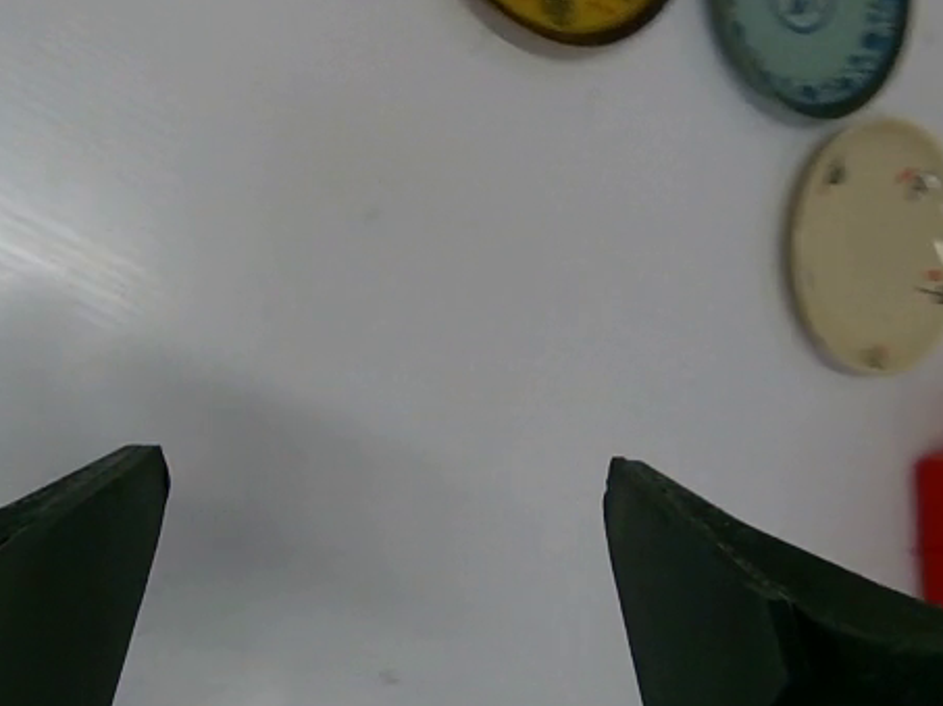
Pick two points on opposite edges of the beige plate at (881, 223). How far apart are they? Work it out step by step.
Actual span ≈ 14.6 cm
Opposite edges: (880, 121), (880, 373)
Apparent span = 373 - 121 = 252 px
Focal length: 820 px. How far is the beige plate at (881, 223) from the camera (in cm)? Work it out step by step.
Distance = focal length * actual span / apparent span = 820 * 14.6 / 252 = 47.5 cm
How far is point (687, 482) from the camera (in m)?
0.438
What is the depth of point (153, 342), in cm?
32.6
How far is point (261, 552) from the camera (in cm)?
35.0
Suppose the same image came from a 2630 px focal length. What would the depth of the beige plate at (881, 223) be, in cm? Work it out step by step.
Distance = focal length * actual span / apparent span = 2630 * 14.6 / 252 = 152.4 cm
